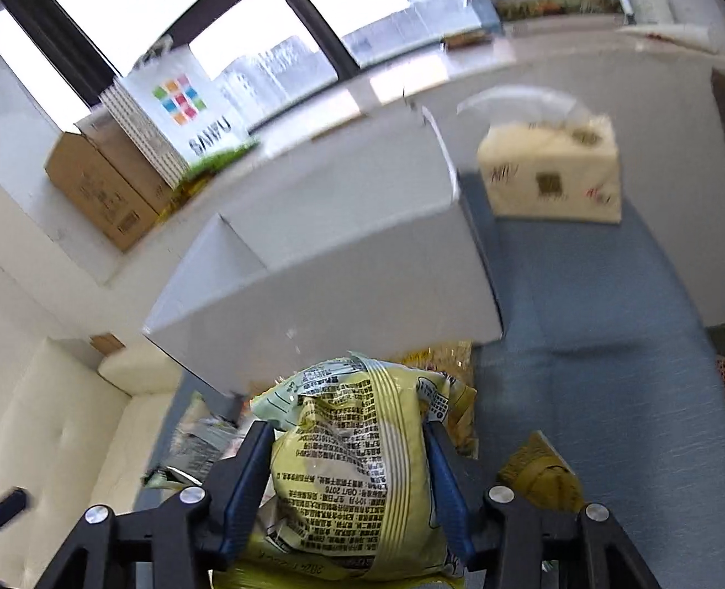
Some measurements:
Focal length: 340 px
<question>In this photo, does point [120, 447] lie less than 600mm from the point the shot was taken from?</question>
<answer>No</answer>
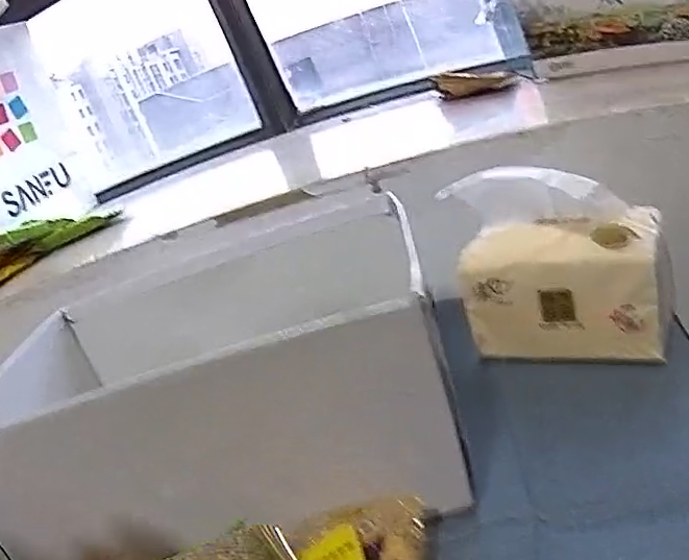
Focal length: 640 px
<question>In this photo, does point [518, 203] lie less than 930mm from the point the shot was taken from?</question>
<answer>Yes</answer>
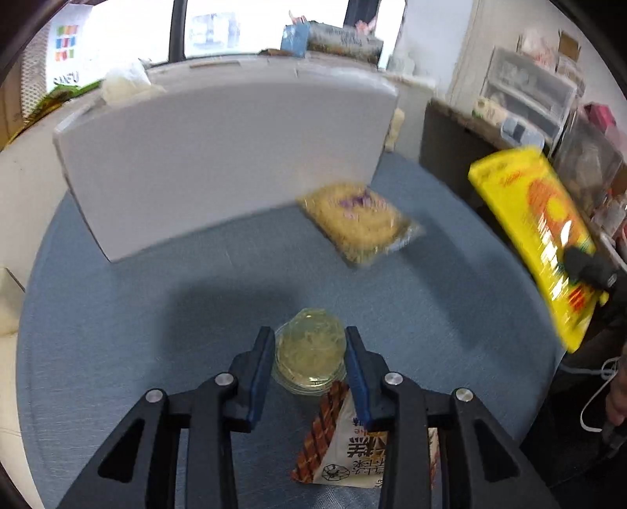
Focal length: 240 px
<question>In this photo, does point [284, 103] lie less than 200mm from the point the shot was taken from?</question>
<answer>Yes</answer>
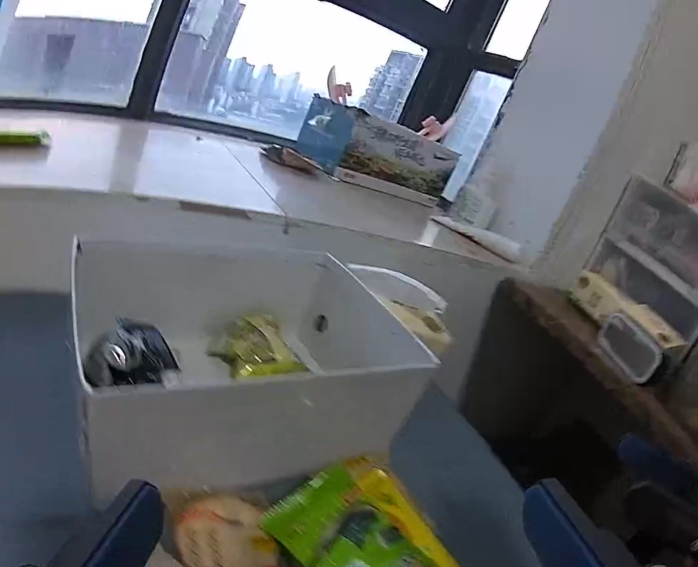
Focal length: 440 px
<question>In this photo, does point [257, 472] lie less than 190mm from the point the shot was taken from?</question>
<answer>No</answer>
